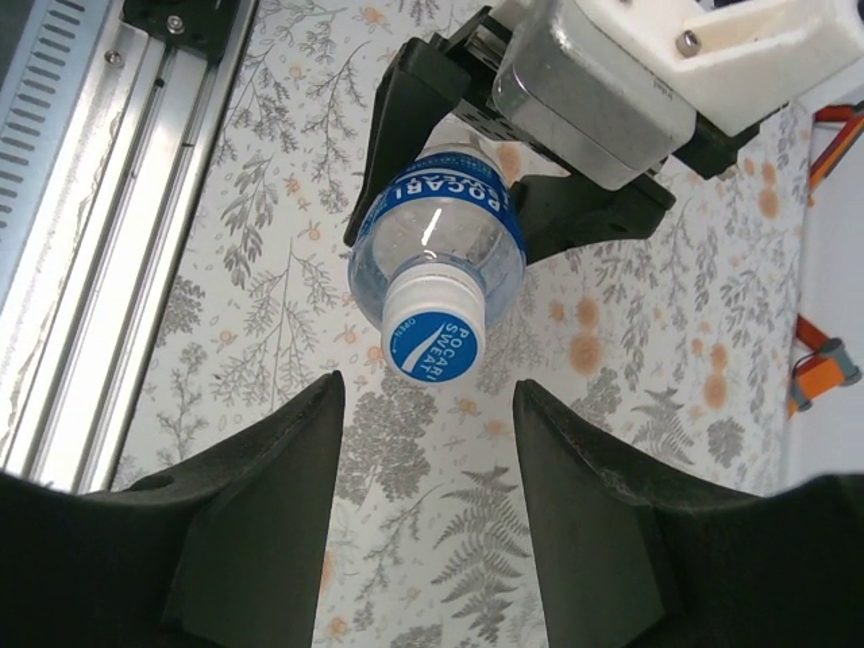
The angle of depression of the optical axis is 66°.
